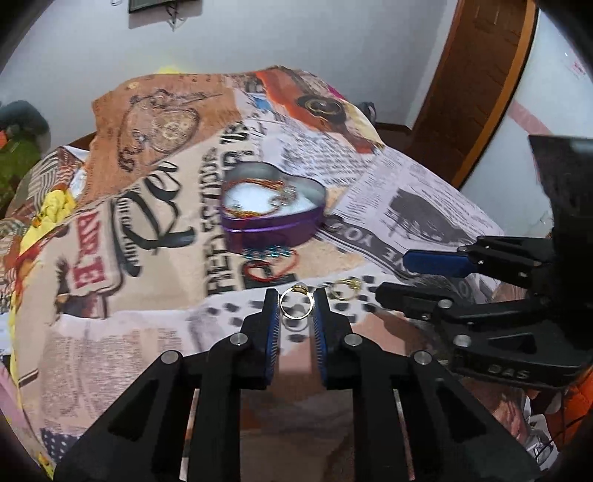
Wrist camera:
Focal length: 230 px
- true distance point 294,261 to point 248,254 (cm): 3.8
- measured depth of the purple heart-shaped tin (cm): 17.0
